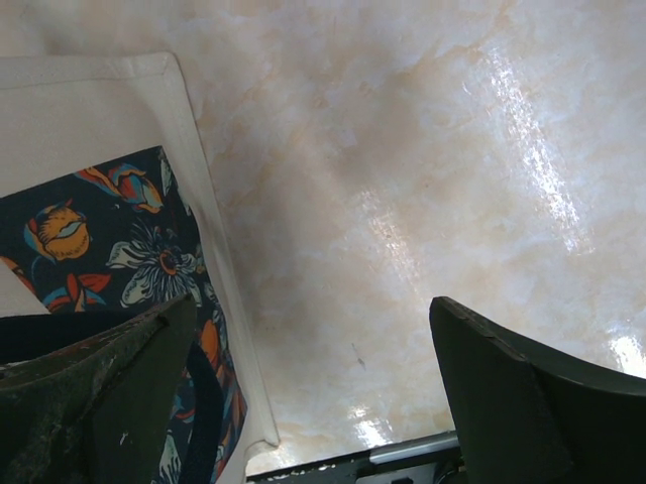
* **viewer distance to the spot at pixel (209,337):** 25.9cm
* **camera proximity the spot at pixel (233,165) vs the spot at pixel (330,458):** The spot at pixel (233,165)
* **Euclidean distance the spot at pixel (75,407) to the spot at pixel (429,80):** 22.9cm
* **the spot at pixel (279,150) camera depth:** 26.8cm
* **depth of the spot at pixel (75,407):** 7.5cm
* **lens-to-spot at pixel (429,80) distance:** 23.0cm
